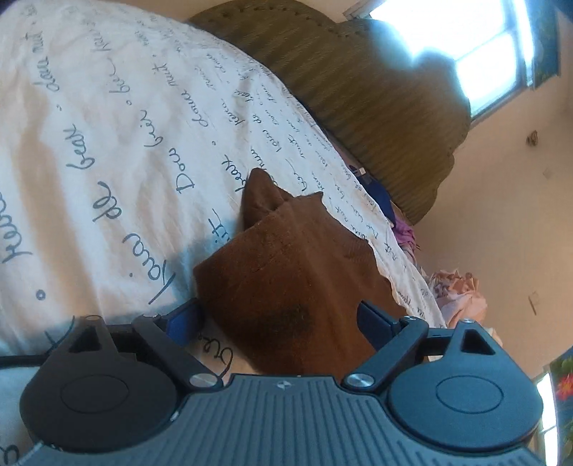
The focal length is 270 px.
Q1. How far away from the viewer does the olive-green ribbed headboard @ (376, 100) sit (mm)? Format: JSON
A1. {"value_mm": 1030}

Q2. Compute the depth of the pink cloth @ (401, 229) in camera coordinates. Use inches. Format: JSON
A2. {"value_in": 40.5}

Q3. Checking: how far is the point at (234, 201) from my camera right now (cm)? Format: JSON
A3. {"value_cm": 21.4}

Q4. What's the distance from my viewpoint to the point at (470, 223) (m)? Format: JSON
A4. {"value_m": 1.793}

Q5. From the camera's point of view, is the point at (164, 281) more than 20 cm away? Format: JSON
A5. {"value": false}

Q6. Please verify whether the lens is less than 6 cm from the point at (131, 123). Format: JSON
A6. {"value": false}

